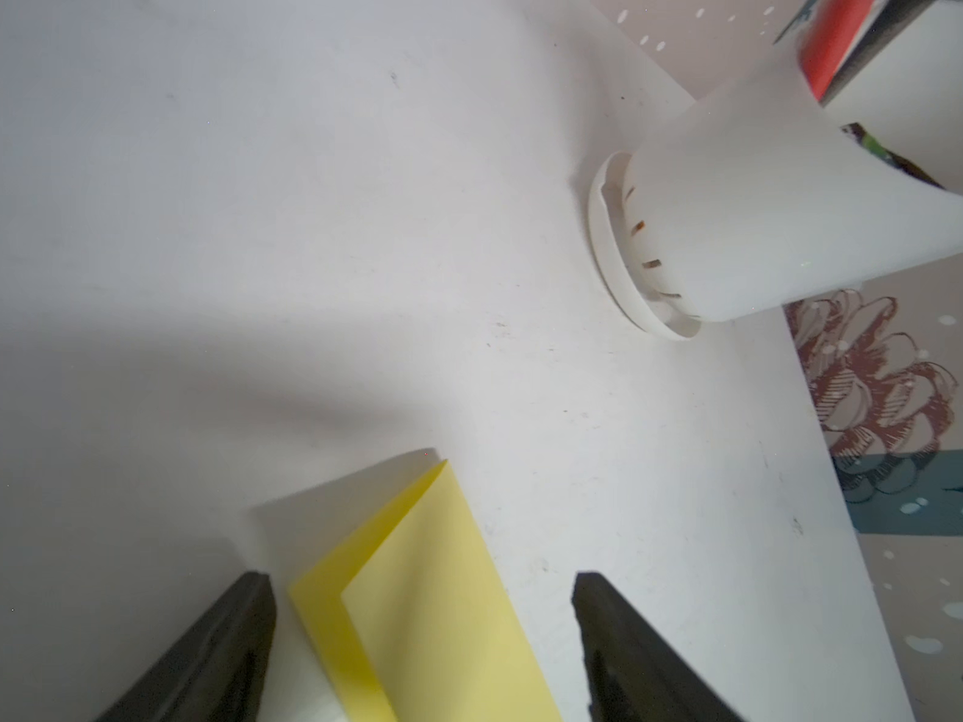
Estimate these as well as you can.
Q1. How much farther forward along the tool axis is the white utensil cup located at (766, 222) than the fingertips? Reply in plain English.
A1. The along-axis distance from the fingertips to the white utensil cup located at (766, 222) works out to 12.2 centimetres.

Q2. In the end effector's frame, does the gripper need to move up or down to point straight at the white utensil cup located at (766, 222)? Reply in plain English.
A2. To aim directly at the white utensil cup located at (766, 222), the end effector must shift, in its own frame, up.

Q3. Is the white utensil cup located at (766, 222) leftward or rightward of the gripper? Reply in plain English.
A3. For alignment with the white utensil cup located at (766, 222), the direction of travel is right.

